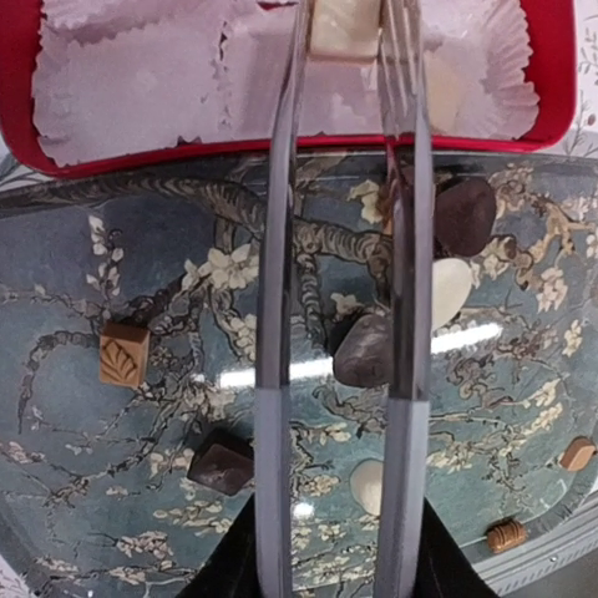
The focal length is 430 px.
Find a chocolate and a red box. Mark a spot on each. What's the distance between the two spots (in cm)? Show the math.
Chocolate: pixel (465, 217), depth ~ 16.7 cm
Red box: pixel (16, 18), depth ~ 8.5 cm
Gap across the image ~ 16.0 cm
Depth gap = 16.7 - 8.5 = 8.2 cm
Total distance = sqrt(gap across the image**2 + depth gap**2) = sqrt(16.0**2 + 8.2**2) = 18.0 cm
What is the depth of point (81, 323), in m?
0.160
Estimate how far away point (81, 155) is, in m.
0.134
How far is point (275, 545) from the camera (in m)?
0.064
